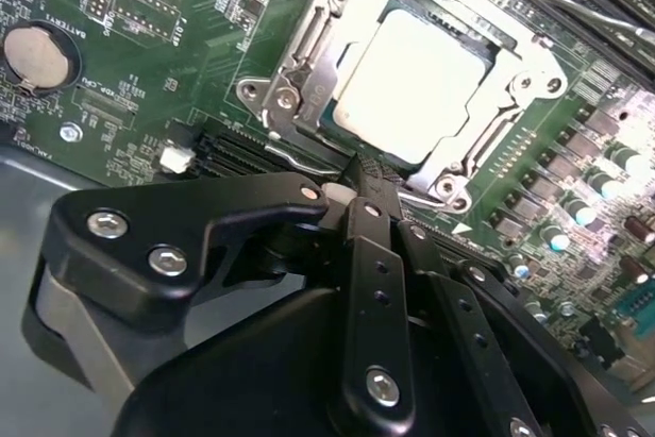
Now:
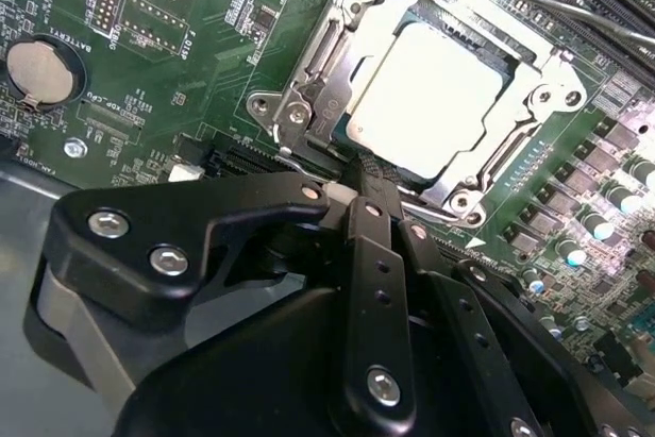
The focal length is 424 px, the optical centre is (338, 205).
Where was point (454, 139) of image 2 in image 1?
[438, 126]
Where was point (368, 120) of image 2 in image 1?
[354, 106]
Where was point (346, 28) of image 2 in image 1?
[331, 15]
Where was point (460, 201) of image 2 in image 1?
[446, 186]
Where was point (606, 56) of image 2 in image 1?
[586, 44]
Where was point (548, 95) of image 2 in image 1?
[529, 81]
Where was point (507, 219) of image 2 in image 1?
[492, 205]
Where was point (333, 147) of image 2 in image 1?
[321, 133]
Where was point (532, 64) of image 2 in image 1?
[513, 50]
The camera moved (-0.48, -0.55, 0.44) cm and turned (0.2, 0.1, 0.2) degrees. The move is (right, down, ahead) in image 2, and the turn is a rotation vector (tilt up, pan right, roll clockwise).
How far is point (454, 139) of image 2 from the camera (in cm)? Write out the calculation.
Same point in image 1: (438, 126)
Lens distortion: small
Without the rotation = (438, 126) rotated by (-0.2, -0.1, -0.2) degrees = (437, 127)
Parallax in x = 437 - 454 = -17 px
Pixels from centre = 437 - 338 = 99 px
Depth = (focal length * move right - pixels from centre * move ahead) / parallax = (424 * (-0.48) - 99 * 0.44) / (-17) = (-203.52 - 43.56) / (-17) = -247.08 / (-17) = 14.5 cm
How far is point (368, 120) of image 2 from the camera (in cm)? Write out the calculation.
Same point in image 1: (354, 106)
Lens distortion: small
Without the rotation = (354, 106) rotated by (-0.2, -0.1, -0.2) degrees = (353, 108)
Parallax in x = 353 - 368 = -15 px
Pixels from centre = 353 - 338 = 15 px
Depth = (focal length * move right - pixels from centre * move ahead) / parallax = (424 * (-0.48) - 15 * 0.44) / (-15) = (-203.52 - 6.6) / (-15) = -210.12 / (-15) = 14.0 cm
